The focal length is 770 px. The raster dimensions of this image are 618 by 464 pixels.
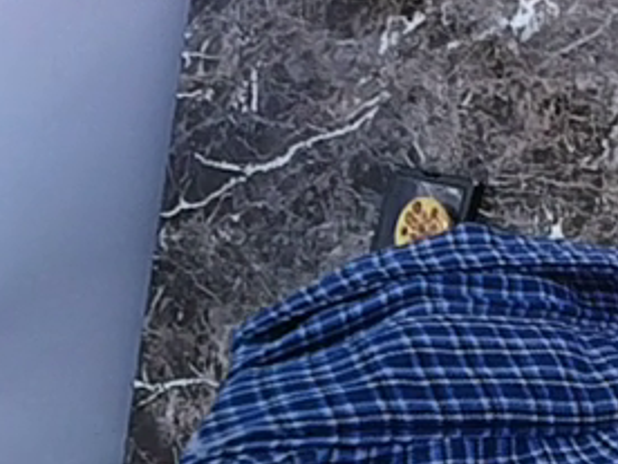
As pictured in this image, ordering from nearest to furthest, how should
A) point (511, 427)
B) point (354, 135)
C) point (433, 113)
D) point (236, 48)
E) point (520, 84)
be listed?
point (511, 427) < point (520, 84) < point (433, 113) < point (354, 135) < point (236, 48)

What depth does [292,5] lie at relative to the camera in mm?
615

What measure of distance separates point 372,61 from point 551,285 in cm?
37.3

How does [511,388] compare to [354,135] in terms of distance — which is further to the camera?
[354,135]

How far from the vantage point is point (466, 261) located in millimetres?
177

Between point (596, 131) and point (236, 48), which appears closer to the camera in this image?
point (596, 131)

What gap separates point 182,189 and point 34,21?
21.3 cm

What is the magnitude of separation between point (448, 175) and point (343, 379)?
323mm

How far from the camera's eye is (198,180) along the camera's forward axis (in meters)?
0.676

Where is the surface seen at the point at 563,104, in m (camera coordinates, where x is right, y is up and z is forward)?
(0.140, 0.071, 0.405)

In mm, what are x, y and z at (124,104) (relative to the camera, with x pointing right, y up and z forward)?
(-176, 126, 726)

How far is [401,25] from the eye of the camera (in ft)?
1.678

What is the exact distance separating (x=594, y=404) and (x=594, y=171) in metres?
0.259

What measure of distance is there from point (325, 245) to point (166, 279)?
212 mm

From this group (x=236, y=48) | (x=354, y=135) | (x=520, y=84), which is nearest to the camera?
(x=520, y=84)

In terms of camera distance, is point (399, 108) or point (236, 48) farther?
point (236, 48)

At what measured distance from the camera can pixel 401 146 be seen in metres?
0.494

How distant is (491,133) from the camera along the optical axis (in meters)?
0.440

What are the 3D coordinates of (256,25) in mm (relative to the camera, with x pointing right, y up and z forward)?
(-41, 178, 649)

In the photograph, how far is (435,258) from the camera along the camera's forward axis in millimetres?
178

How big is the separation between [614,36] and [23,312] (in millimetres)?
528

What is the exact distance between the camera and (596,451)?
14.2 centimetres

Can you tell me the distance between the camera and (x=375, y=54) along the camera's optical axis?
1.732 feet
